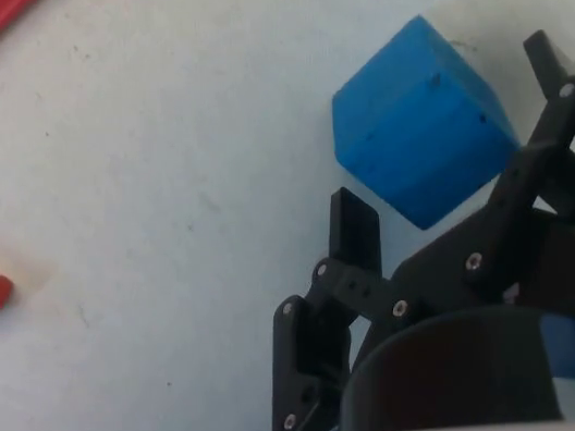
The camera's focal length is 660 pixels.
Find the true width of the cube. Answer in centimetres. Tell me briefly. About 6.7cm across.
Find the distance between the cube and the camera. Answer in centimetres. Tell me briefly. Roughly 23.1cm.
